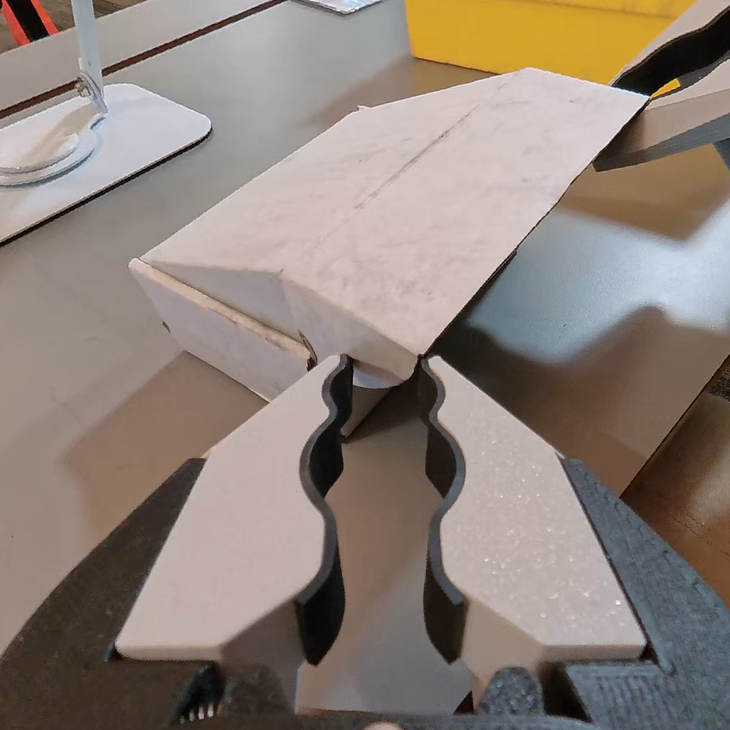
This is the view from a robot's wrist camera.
Operator: What is the depth value of pixel <303, 264>, in centimeters?
Robot: 15.5
Operator: How far does the camera sit from the white mailer box at pixel <376, 211>, in centimeters?
Robot: 16.7
Operator: How far does the camera sit from pixel <111, 641>, in centimeters?
Robot: 6.3
